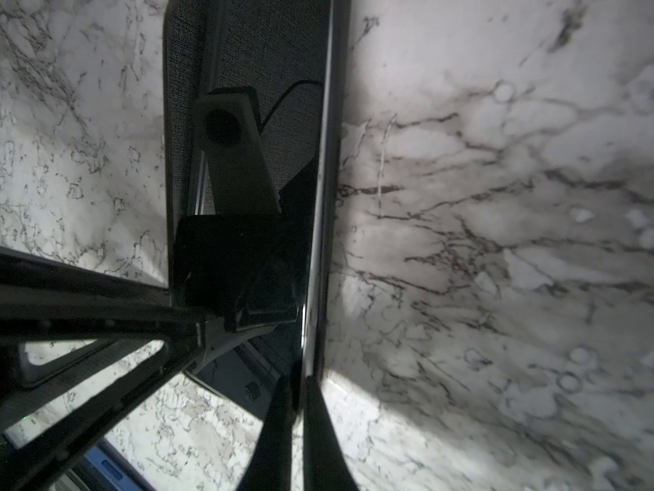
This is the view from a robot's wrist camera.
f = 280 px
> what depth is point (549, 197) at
7.8 centimeters
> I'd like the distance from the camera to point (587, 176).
7.5 centimeters
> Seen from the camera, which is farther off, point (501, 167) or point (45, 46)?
Point (45, 46)
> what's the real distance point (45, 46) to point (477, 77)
21.3 centimeters
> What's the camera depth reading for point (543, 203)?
7.9 centimeters
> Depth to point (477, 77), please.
7.8 centimeters
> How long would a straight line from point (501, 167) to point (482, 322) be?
4.3 centimeters
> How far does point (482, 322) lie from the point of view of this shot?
8.9 centimeters
